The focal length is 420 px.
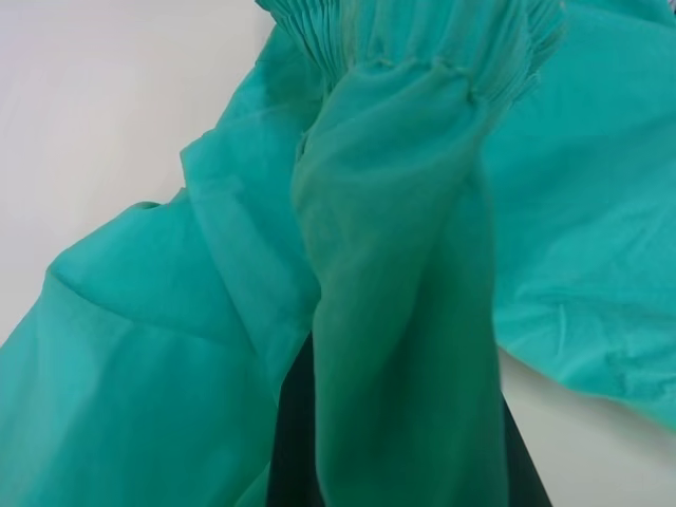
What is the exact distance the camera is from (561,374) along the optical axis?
0.441ft

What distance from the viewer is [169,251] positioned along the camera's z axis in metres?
0.12

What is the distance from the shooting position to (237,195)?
0.11 m

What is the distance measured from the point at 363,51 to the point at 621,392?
130 millimetres

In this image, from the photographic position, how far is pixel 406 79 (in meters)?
0.07

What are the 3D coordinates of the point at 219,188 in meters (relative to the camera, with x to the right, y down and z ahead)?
(-0.032, -0.018, 0.113)

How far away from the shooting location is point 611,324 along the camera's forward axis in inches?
4.93

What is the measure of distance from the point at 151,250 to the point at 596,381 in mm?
143

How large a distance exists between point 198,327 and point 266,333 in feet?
0.08

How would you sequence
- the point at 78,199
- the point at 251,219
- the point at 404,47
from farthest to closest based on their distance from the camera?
the point at 78,199
the point at 251,219
the point at 404,47

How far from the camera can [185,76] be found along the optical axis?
207mm

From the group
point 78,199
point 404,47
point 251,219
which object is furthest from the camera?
point 78,199

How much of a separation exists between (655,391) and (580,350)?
21mm

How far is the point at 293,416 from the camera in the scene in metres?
0.06

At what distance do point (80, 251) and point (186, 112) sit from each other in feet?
0.34

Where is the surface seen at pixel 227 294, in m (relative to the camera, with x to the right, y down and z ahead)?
(-0.028, 0.010, 0.106)

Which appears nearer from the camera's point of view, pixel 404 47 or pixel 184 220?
pixel 404 47

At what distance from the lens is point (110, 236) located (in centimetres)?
12.3

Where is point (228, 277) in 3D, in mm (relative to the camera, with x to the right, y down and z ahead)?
(-28, 5, 107)

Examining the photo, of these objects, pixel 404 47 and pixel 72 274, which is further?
pixel 72 274

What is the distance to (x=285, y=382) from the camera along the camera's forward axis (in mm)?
68

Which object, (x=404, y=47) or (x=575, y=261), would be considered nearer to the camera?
(x=404, y=47)
